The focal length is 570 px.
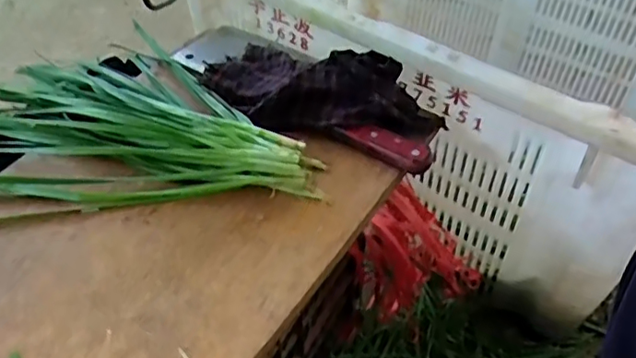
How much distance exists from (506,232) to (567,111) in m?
0.194

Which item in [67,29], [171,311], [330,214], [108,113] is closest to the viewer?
[171,311]

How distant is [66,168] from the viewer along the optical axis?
522 millimetres

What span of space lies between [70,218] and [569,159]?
1.397 feet

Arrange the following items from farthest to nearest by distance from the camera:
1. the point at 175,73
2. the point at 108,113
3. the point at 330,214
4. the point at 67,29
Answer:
the point at 67,29
the point at 175,73
the point at 108,113
the point at 330,214

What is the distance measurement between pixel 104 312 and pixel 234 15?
440mm

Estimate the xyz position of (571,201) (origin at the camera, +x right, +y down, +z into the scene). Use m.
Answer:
(0.231, 0.021, 0.522)

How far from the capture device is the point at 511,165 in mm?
554

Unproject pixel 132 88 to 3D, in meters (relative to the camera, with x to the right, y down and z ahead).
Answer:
(-0.195, -0.095, 0.602)

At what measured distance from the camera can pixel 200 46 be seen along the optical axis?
651 mm

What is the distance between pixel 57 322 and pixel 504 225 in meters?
0.434

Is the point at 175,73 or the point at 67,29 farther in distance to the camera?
the point at 67,29

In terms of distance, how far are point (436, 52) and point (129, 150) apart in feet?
0.954

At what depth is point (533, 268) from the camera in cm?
62.9

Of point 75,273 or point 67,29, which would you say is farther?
point 67,29

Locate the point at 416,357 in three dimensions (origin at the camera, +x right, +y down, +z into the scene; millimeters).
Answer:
(113, 206, 663)

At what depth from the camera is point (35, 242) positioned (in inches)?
18.56

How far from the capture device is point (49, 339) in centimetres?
40.9

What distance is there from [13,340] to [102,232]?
105mm

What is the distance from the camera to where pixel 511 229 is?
1.977ft

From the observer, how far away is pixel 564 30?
0.922 m

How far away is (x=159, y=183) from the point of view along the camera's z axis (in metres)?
0.507

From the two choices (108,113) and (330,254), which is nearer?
(330,254)
